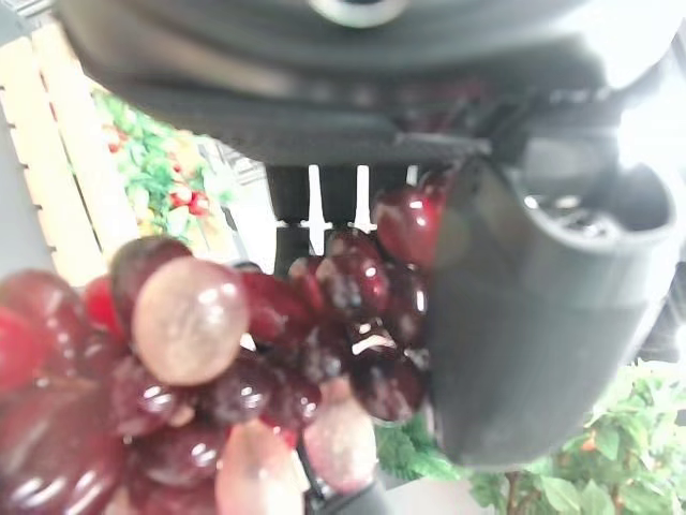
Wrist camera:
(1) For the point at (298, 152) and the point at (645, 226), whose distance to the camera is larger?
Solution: I think the point at (298, 152).
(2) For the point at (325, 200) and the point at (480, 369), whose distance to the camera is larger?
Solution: I think the point at (325, 200).
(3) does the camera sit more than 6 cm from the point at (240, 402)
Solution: yes
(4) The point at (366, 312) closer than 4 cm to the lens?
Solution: no
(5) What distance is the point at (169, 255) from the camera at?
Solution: It's about 7.8 cm away.
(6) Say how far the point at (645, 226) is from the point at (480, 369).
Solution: Around 3.6 cm.
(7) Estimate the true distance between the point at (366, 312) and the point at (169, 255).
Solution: That's roughly 5.2 cm.
